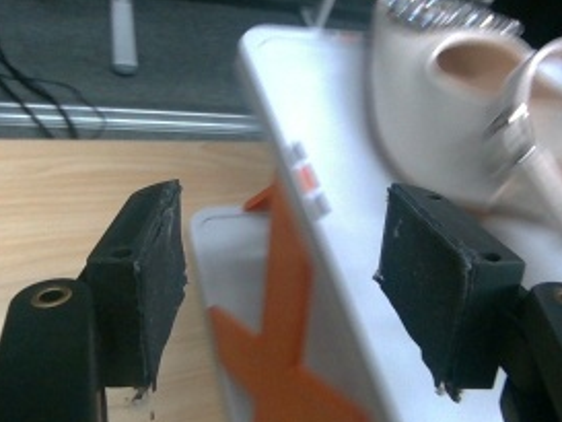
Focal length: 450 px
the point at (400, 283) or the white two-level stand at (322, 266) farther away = the white two-level stand at (322, 266)
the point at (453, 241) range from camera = 7.8 cm
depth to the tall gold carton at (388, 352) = not visible
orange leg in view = yes
